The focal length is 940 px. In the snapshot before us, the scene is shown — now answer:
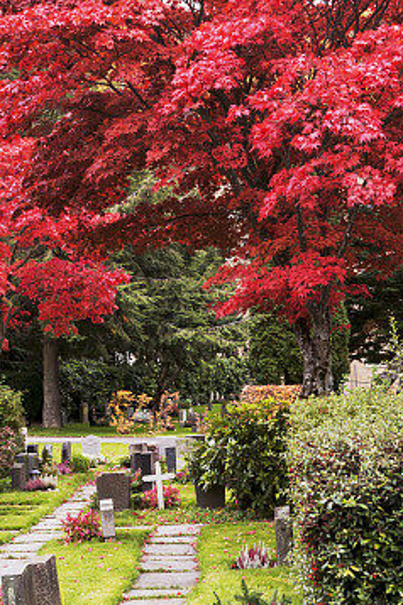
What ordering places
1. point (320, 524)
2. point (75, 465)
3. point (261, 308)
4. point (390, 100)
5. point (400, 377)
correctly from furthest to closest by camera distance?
point (75, 465) → point (261, 308) → point (390, 100) → point (400, 377) → point (320, 524)

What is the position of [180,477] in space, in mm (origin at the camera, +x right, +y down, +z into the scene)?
(-371, 3079, 16351)

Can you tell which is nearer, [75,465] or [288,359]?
[75,465]

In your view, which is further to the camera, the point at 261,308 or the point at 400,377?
the point at 261,308

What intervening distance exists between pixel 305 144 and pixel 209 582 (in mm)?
4517

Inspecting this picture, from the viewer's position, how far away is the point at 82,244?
14053mm

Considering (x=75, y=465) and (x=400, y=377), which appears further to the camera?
(x=75, y=465)

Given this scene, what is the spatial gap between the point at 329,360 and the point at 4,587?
6565 millimetres

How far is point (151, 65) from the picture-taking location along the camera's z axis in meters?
11.5

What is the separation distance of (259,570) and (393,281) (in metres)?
20.0

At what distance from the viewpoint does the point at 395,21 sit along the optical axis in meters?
11.8

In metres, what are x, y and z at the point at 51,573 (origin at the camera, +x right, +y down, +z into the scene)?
(-1.21, 2.19, 7.52)

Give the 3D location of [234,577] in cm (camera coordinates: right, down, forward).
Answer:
(32, 267, 893)

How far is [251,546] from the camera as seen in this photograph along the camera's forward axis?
34.4 ft

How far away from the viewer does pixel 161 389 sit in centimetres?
3269

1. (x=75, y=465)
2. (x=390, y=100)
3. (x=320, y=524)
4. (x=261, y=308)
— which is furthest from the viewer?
(x=75, y=465)

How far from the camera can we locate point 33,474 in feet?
58.3

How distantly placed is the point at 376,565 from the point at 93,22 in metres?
7.43

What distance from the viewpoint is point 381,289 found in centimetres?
2808

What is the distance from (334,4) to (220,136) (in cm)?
212

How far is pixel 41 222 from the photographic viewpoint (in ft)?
65.6

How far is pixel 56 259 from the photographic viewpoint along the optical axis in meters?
22.4

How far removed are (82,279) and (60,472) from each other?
16.2 feet
